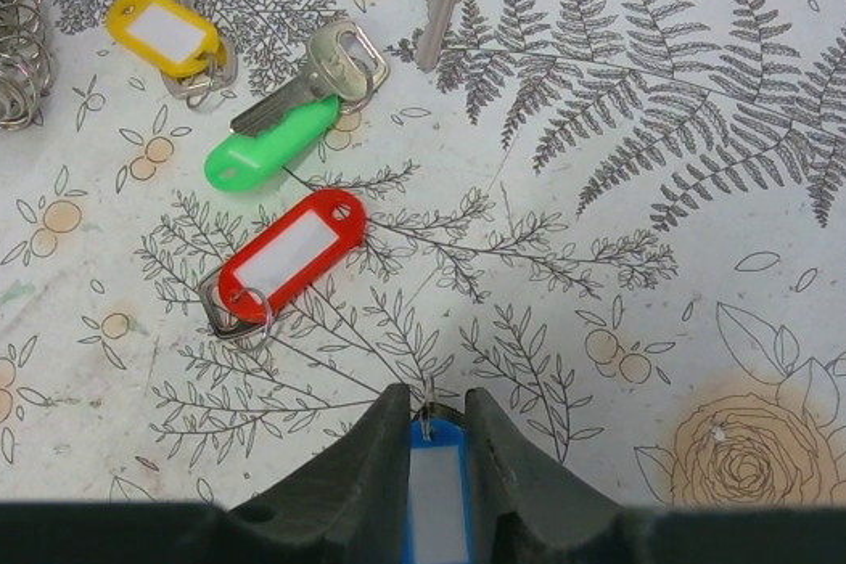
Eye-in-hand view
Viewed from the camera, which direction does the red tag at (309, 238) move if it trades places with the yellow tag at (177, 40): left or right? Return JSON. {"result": "left"}
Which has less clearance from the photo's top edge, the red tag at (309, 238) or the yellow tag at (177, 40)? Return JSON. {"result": "the yellow tag"}
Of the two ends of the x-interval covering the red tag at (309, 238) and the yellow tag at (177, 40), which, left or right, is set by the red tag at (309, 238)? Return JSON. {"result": "right"}
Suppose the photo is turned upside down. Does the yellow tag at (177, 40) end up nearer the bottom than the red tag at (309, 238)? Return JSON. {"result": "yes"}
